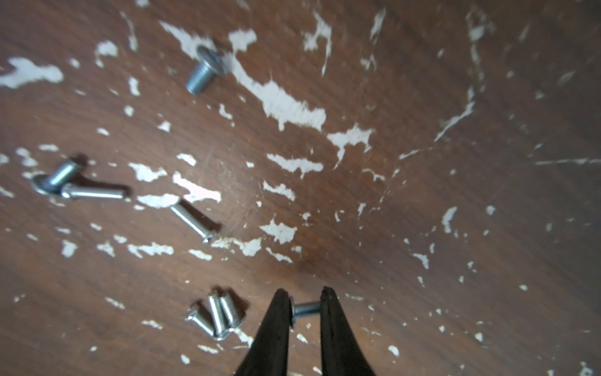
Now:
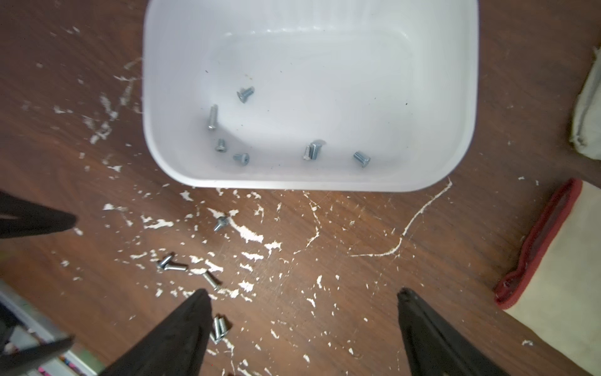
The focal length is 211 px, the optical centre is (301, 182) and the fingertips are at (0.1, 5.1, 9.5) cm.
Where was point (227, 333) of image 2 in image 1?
[239, 320]
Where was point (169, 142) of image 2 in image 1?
out of view
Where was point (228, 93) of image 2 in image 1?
out of view
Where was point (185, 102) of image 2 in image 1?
out of view
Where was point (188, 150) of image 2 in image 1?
out of view
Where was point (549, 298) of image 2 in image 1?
out of view
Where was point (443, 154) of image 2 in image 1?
out of view
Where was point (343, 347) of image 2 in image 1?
[466, 332]
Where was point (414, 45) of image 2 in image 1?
out of view
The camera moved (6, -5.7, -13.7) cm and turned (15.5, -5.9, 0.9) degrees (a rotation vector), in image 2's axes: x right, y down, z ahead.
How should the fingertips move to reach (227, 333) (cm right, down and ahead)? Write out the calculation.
Same point in image 1: (239, 320)
Lens distortion: small
Corrected for the turn = (239, 320) rotated by (-15.5, 5.9, -0.9) degrees = (252, 417)
Disparity in y = 417 - 333 = 84 px
Pixels from centre = 417 - 182 = 235 px
Depth = (focal length * move down - pixels from centre * move ahead) / disparity = (211 * (-5.7) - 235 * (-13.7)) / 84 = (-1202.7 - (-3219.5)) / 84 = 2016.8 / 84 = 24.0 cm
Right of the camera ≈ -8.6 cm
Down from the camera ≈ 16.0 cm
Offset = (right, down, depth) - fingertips = (-8.6, 16.0, 24.0) - (0.1, 5.1, 9.5) = (-8.7, 10.9, 14.5) cm
If I closed now, would that point be between the fingertips? no
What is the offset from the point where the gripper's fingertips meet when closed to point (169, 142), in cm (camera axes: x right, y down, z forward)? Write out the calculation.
Same point in image 1: out of view, so can't triangulate
Estimated depth ≈ 17.6 cm
Right of the camera ≈ -11.1 cm
Down from the camera ≈ -3.2 cm
Offset = (right, down, depth) - fingertips = (-11.1, -3.2, 17.6) - (0.1, 5.1, 9.5) = (-11.2, -8.3, 8.1) cm
If I closed now, would that point be between the fingertips? no
